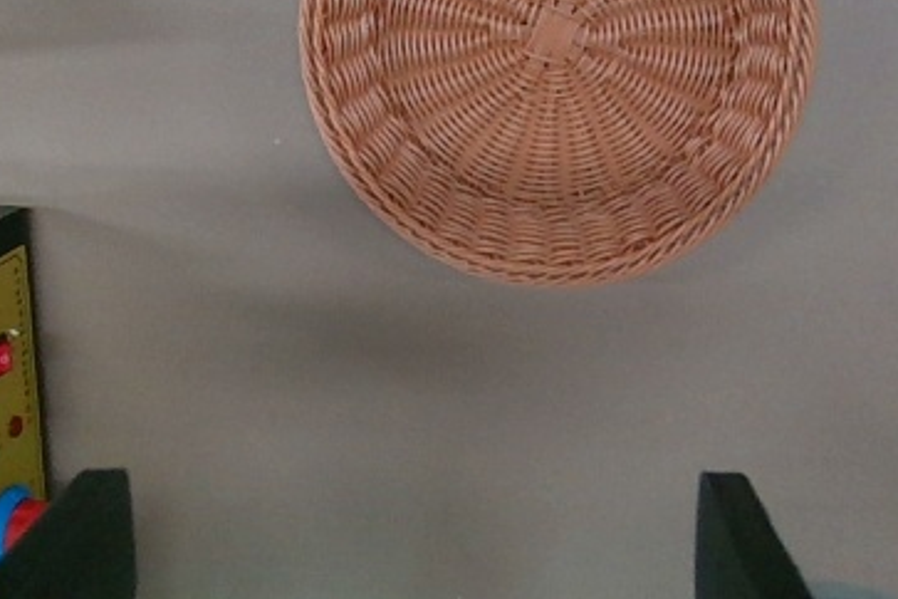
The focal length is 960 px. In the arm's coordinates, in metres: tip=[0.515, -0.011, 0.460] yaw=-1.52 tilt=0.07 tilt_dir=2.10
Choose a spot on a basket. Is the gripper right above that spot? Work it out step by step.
Basket: pixel (555, 30)
Spot straight below the gripper: (512, 123)
Offset right in the picture ≈ 0.027 m
Offset up in the picture ≈ 0.057 m
Picture right, in the arm's axes = (cos(yaw), sin(yaw)) = (cos(-1.52), sin(-1.52)) = (0.051, -0.999)
Picture up, in the arm's axes = (-sin(yaw), cos(yaw)) = (0.999, 0.051)
Move = offset right × picture right + offset up × picture up = 0.027 × (0.051, -0.999) + 0.057 × (0.999, 0.051) = (0.058, -0.024) m
Target = tip + move = (0.515, -0.011) + (0.058, -0.024) = (0.573, -0.035) m
Length of the move = √(0.058² + (-0.024)²) = 0.063 m
Lined up (within 0.02 m)? 0.063 ≥ 0.02, so no
